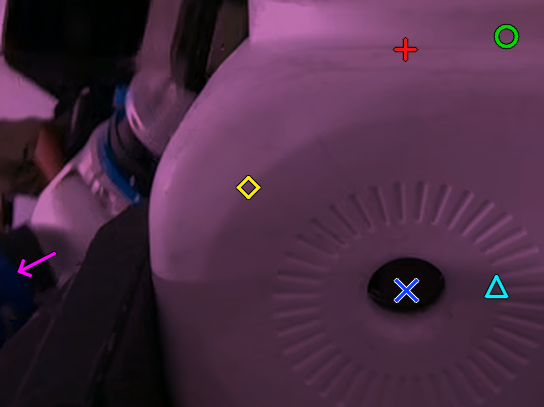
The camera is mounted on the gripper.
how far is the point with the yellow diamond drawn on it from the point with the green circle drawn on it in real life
Roughly 31 mm in a straight line.
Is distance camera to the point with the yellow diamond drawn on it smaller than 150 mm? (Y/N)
Y
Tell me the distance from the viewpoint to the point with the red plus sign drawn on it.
66 mm from the camera.
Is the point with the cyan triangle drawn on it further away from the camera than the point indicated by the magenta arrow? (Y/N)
N
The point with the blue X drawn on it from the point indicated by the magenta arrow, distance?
314 mm
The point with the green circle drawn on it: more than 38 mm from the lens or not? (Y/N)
Y
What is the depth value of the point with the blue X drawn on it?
I'd say 74 mm.
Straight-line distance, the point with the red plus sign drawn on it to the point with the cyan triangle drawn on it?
27 mm or so.
